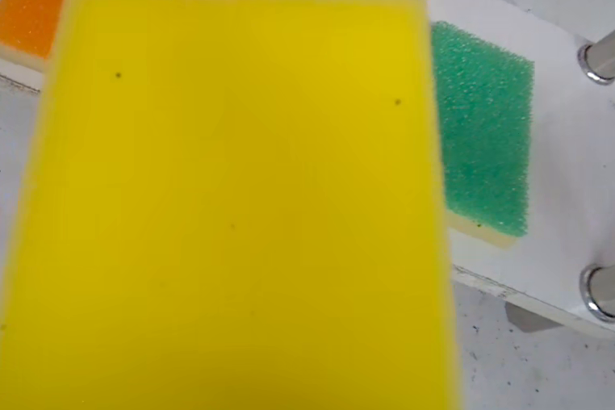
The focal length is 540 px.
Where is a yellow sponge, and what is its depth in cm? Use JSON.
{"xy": [223, 251], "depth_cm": 8.3}
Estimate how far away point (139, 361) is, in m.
0.08
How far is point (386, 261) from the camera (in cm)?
8.2
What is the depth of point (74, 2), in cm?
10.0
